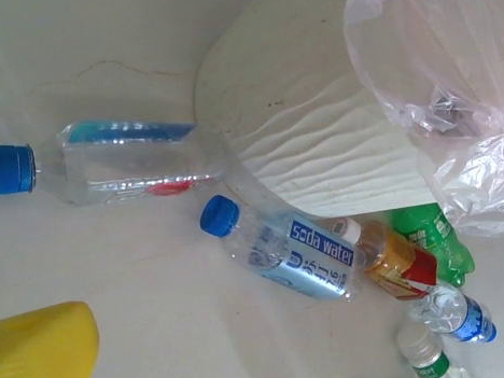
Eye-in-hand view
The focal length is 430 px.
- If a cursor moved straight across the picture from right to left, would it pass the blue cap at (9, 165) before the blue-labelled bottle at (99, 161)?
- No
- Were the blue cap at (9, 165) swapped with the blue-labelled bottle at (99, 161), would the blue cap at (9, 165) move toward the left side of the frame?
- No
